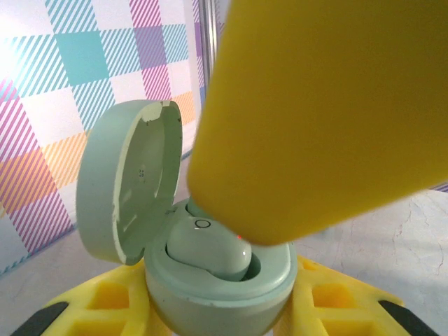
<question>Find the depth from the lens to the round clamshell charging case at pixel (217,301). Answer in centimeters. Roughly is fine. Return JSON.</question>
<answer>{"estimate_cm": 5}</answer>
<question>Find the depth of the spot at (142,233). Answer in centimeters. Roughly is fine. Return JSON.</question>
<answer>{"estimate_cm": 8}</answer>
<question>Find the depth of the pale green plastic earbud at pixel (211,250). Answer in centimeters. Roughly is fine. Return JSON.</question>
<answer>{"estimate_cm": 6}</answer>
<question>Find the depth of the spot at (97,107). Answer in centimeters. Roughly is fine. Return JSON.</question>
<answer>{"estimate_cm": 56}</answer>
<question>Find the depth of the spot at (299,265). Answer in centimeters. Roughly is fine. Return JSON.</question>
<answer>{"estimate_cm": 7}</answer>
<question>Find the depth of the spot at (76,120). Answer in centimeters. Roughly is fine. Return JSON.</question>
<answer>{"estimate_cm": 53}</answer>
